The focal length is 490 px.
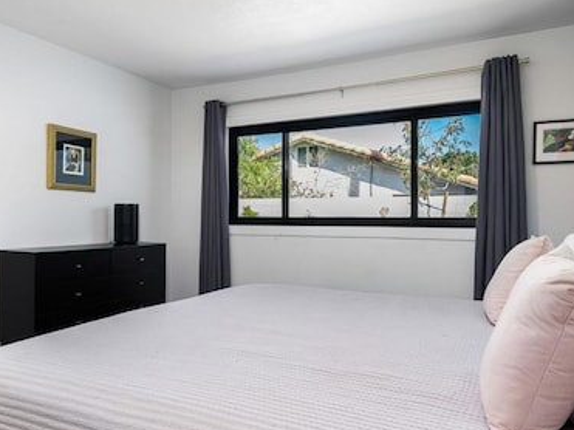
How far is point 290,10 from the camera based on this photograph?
3.12 meters

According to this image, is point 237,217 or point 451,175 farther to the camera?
point 237,217

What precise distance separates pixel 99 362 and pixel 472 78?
3344 millimetres

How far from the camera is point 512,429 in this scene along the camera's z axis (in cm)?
102

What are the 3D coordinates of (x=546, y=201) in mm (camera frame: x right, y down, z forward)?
(1808, -90, 3529)

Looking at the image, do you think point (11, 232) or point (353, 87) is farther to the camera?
point (353, 87)

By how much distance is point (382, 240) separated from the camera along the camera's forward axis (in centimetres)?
403

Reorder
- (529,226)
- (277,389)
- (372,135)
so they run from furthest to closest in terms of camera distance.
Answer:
1. (372,135)
2. (529,226)
3. (277,389)

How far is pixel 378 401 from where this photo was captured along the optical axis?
1235 mm

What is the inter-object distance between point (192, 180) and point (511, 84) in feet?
9.57

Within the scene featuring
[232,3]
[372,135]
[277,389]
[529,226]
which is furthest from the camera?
[372,135]

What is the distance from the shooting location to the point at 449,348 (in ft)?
5.67

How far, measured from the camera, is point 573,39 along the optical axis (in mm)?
3449

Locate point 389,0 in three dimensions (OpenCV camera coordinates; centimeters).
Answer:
(61, -130, 301)

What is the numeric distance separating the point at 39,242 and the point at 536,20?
3.87 meters

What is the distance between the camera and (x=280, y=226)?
446 centimetres

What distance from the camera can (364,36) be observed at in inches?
141

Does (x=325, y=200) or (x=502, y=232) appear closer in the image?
(x=502, y=232)

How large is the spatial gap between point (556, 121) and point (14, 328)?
3981mm

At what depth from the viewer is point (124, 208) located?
161 inches

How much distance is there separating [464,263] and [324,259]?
3.72ft

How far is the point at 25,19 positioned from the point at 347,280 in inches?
122

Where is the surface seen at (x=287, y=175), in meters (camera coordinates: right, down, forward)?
(-0.01, -0.36, 4.53)
